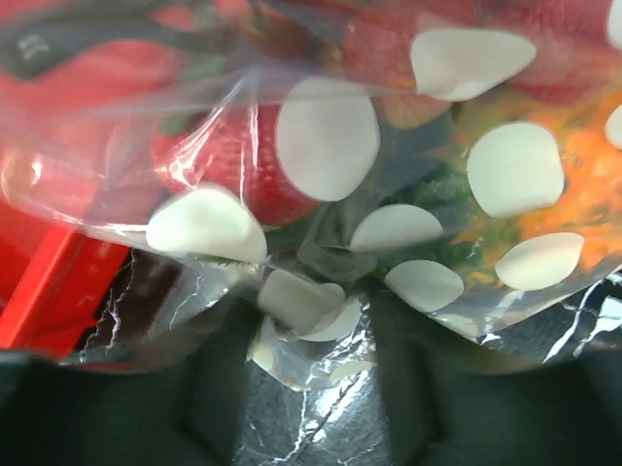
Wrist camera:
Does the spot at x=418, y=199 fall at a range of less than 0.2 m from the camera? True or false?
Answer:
true
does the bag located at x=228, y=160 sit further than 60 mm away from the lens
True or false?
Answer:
true
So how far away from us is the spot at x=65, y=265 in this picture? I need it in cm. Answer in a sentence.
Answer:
The spot at x=65, y=265 is at a depth of 19.6 cm.
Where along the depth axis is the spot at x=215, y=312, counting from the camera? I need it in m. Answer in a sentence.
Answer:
The spot at x=215, y=312 sits 0.107 m from the camera.
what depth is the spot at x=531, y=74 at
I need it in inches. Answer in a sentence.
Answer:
The spot at x=531, y=74 has a depth from the camera of 3.6 in.
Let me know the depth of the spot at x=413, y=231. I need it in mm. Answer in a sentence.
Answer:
From the viewpoint of this photo, the spot at x=413, y=231 is 106 mm away.
